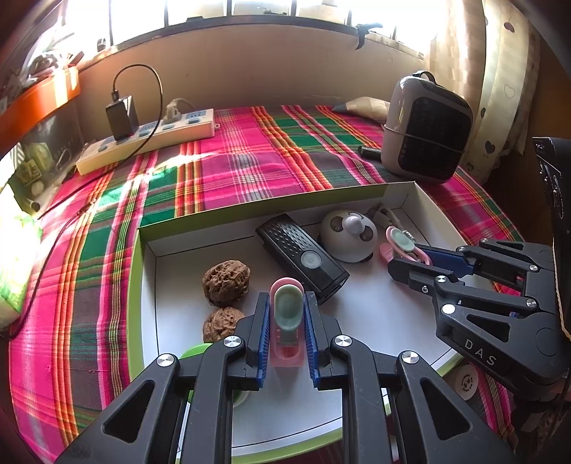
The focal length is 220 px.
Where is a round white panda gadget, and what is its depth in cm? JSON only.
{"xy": [348, 234], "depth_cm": 15.5}
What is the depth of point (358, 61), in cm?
38.3
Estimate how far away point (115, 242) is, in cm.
16.1
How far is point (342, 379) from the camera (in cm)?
6.5
